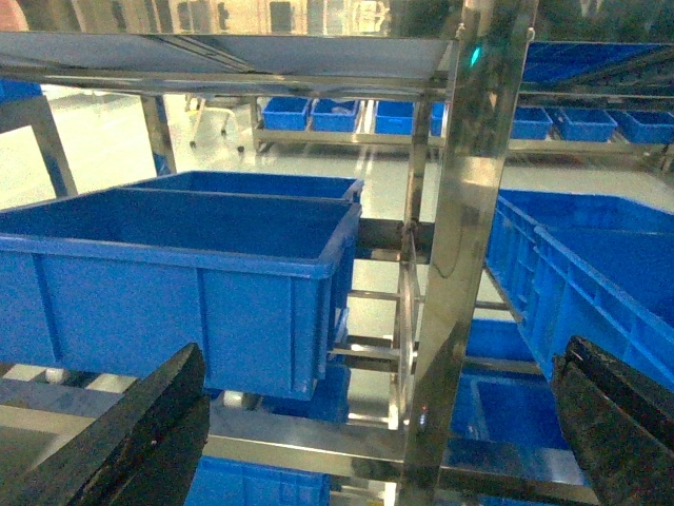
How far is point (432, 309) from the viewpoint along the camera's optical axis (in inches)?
12.91

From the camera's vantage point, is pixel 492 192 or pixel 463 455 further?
pixel 463 455

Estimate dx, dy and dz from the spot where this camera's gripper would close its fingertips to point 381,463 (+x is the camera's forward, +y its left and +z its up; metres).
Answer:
(0.328, -0.024, -0.178)

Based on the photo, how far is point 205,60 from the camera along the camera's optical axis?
0.424m

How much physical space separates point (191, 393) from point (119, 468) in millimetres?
22

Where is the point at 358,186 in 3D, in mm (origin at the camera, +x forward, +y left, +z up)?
(974, -21, 177)

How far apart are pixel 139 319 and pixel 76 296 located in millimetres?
76

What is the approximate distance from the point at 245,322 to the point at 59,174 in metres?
0.968

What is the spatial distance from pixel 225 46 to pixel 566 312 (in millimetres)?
451

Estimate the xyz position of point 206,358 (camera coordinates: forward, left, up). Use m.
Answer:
(0.478, 0.160, -0.107)

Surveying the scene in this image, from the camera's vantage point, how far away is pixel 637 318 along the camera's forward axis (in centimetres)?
36.1

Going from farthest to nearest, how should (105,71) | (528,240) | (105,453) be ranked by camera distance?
1. (528,240)
2. (105,71)
3. (105,453)

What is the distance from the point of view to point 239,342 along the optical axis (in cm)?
46.7

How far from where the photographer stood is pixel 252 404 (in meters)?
0.501

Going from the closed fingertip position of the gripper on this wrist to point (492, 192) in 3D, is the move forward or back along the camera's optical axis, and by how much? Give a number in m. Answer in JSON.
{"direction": "forward", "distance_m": 0.177}

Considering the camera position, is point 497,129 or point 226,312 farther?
point 226,312

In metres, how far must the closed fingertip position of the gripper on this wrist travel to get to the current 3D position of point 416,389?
0.288

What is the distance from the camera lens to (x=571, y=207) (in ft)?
3.453

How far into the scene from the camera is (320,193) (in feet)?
3.451

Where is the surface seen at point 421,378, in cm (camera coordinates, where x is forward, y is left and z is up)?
(36.3, -6.1, -9.8)

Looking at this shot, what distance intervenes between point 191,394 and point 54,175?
1.272 m

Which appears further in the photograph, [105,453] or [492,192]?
[492,192]

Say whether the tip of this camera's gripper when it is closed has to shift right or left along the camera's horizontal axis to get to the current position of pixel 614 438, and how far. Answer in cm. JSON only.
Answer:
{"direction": "right", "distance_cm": 4.1}

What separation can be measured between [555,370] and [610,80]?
627 mm

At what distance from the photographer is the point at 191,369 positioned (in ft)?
0.306

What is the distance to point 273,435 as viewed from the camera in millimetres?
449

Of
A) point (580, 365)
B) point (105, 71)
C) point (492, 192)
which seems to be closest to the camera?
point (580, 365)
